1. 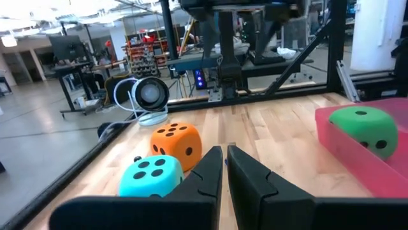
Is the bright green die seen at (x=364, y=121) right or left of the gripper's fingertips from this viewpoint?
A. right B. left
A. right

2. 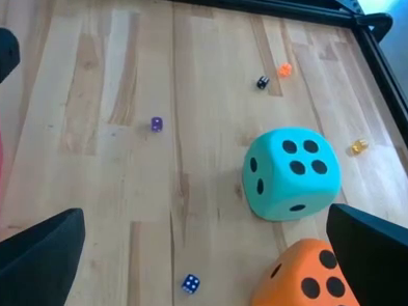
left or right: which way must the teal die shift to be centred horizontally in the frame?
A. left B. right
A. left

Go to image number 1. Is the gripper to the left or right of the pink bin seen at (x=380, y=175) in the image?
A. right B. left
B. left

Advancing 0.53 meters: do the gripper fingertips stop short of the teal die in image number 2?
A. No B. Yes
A. No

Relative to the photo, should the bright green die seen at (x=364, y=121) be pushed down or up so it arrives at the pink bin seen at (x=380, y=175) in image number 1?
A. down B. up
A. down

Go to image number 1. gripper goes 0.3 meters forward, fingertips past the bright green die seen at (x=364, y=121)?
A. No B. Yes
B. Yes

